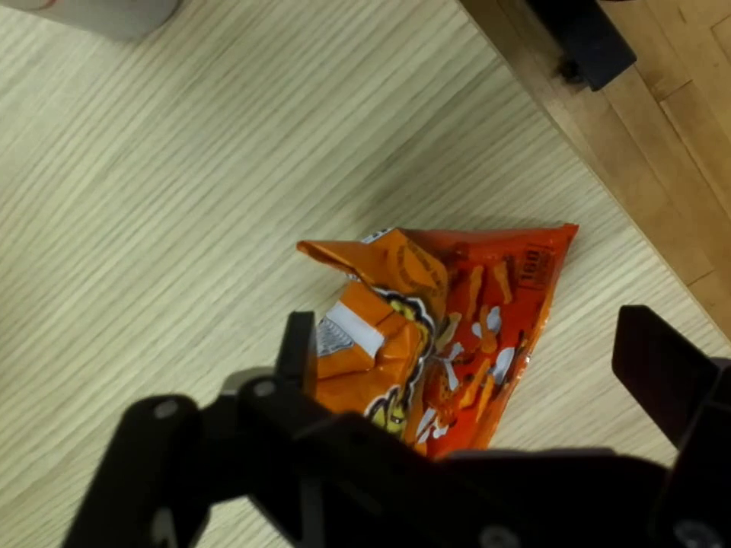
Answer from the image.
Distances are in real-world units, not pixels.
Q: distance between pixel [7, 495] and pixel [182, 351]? Approx. 5.1 inches
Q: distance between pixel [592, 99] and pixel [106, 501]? Approx. 38.7 inches
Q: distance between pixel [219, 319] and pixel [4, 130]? Approx. 5.0 inches
